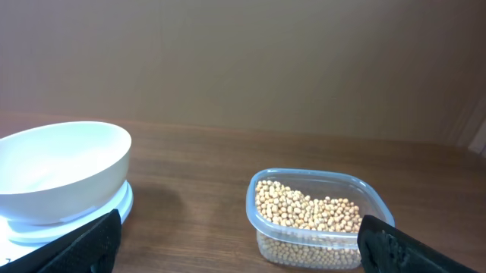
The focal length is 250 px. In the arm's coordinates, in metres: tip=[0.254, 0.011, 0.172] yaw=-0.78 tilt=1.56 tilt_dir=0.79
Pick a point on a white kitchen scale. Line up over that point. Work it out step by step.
White kitchen scale: at (24, 237)
Spot straight below the gripper: below the image
Gap right in the image ≈ -0.221 m
Gap up in the image ≈ 0.117 m
Image right, in the arm's axes = (cos(yaw), sin(yaw)) = (cos(-0.78), sin(-0.78)) = (0.711, -0.703)
Image up, in the arm's axes = (-sin(yaw), cos(yaw)) = (0.703, 0.711)
Move = gap right × image right + gap up × image up = -0.221 × (0.711, -0.703) + 0.117 × (0.703, 0.711) = (-0.075, 0.239) m
New position = tip + move = (0.254, 0.011) + (-0.075, 0.239) = (0.179, 0.250) m
Distance to move = √((-0.075)² + 0.239²) = 0.250 m
Lined up already (within 0.02 m)? 0.250 ≥ 0.02, so no
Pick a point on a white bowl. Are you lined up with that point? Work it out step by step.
White bowl: at (64, 158)
Spot straight below the gripper: below the image
Gap right in the image ≈ -0.255 m
Gap up in the image ≈ 0.242 m
Image right, in the arm's axes = (cos(yaw), sin(yaw)) = (cos(-0.78), sin(-0.78)) = (0.711, -0.703)
Image up, in the arm's axes = (-sin(yaw), cos(yaw)) = (0.703, 0.711)
Move = gap right × image right + gap up × image up = -0.255 × (0.711, -0.703) + 0.242 × (0.703, 0.711) = (-0.011, 0.351) m
New position = tip + move = (0.254, 0.011) + (-0.011, 0.351) = (0.243, 0.362) m
Distance to move = √((-0.011)² + 0.351²) = 0.351 m
Lined up (within 0.02 m)? 0.351 ≥ 0.02, so no
